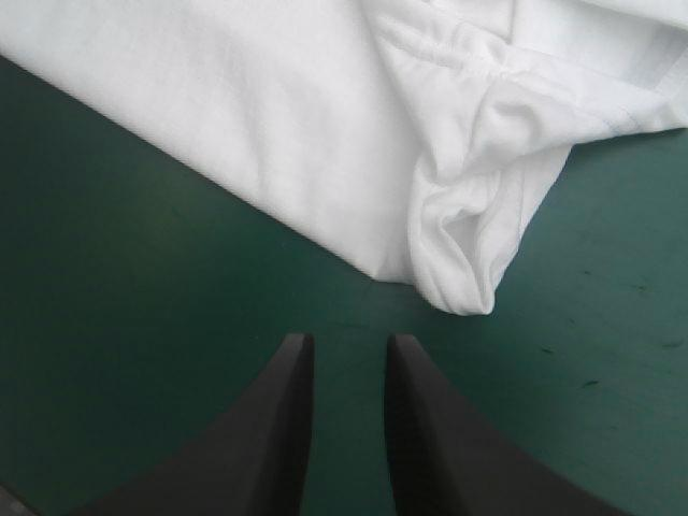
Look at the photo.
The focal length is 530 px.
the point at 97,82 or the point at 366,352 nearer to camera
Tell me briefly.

Going with the point at 366,352.

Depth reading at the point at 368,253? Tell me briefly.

Close to 8.7in.

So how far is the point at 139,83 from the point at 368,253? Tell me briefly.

Straight line: 5.5in.

